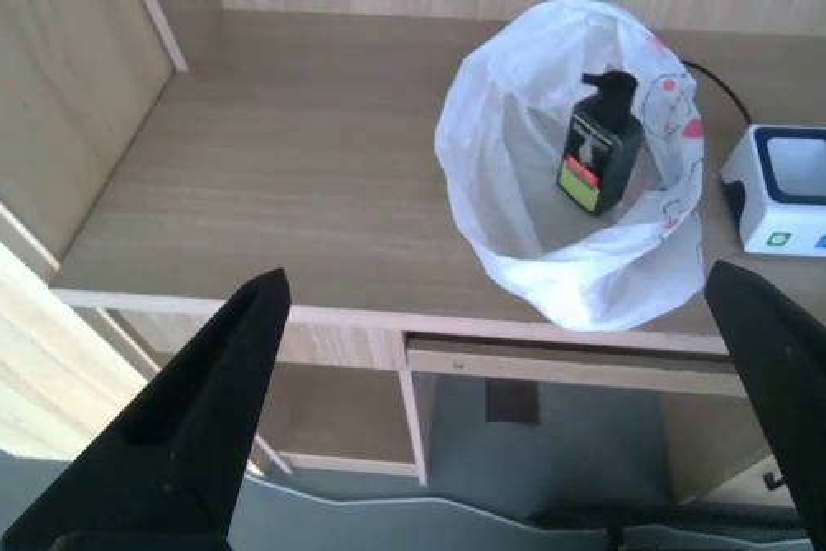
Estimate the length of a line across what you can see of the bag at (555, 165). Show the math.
Actual span ≈ 22.8 cm
Edges: (441, 165), (703, 165)
Span in pixels = 703 - 441 = 262 px
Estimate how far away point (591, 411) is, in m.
1.185
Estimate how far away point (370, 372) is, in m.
1.088
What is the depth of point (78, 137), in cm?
50.7
